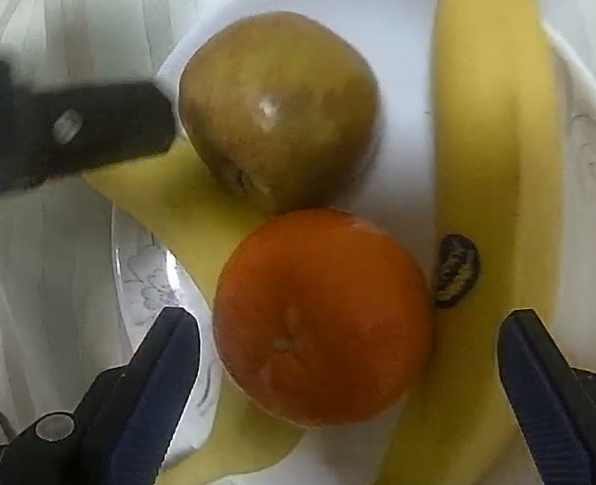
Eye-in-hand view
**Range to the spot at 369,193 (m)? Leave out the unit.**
0.179

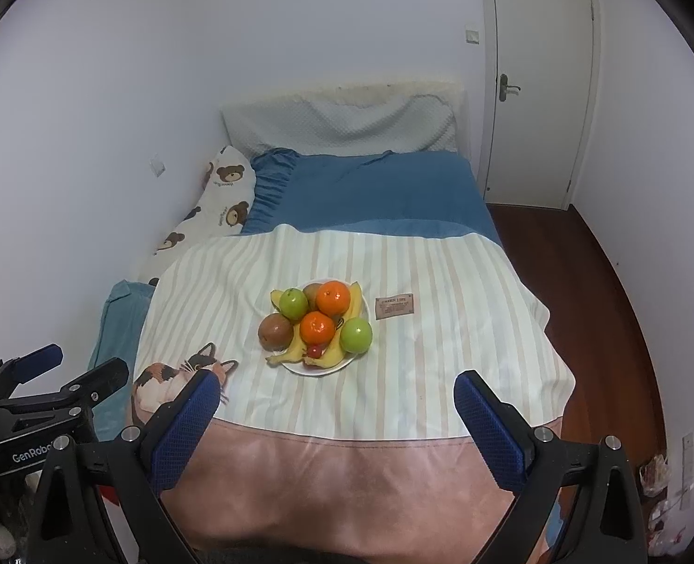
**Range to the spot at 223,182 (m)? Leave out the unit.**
1.397

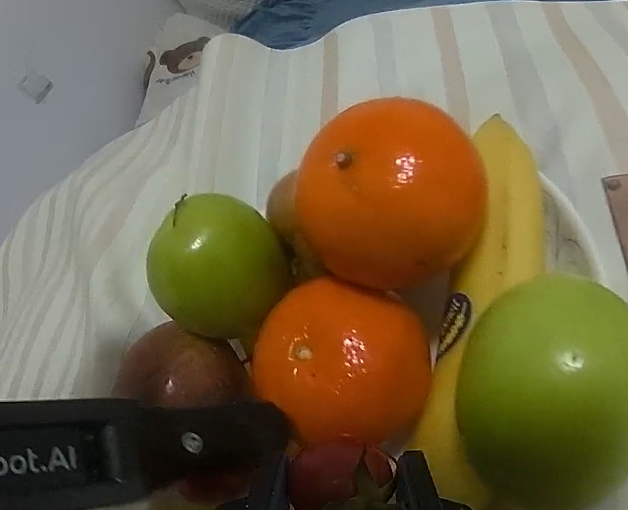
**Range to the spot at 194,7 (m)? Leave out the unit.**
1.488

